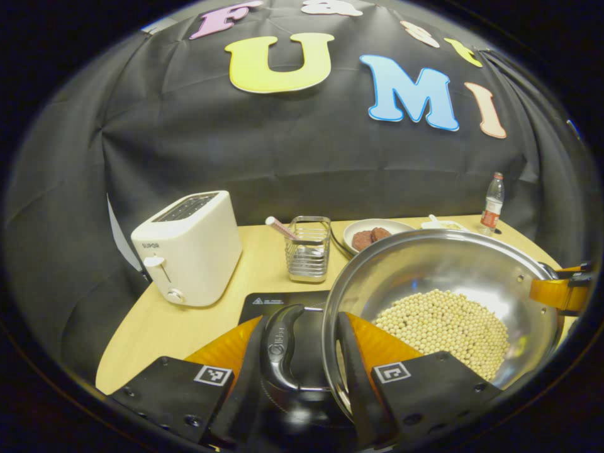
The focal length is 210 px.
Looking at the spot at pixel column 253, row 285 and the spot at pixel column 275, row 88, what sits nearer the lens is the spot at pixel column 253, row 285.
The distance between the camera and the spot at pixel column 397, row 116 comes out to 51.4 centimeters.
The spot at pixel column 280, row 262 appears at a camera distance of 47.0 centimeters.
